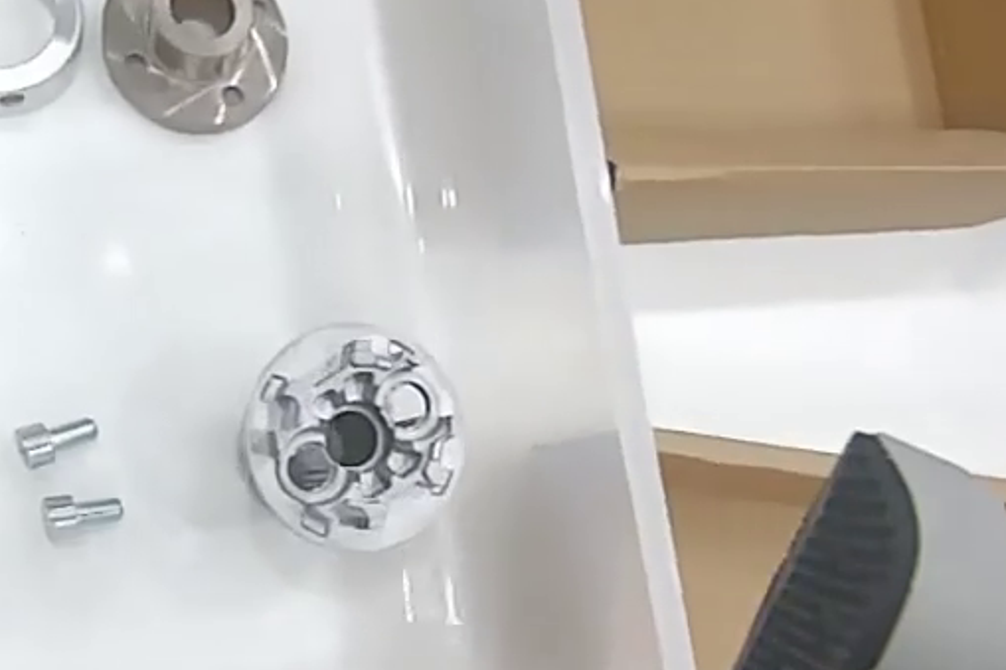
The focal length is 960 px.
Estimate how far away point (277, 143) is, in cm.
30.2
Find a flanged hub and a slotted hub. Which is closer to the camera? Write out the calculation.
Flanged hub: at (196, 40), depth ~ 27.7 cm
Slotted hub: at (348, 433), depth ~ 24.9 cm
Comparison: 24.9 < 27.7
Closer: slotted hub
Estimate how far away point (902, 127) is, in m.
0.371
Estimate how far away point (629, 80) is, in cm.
33.9
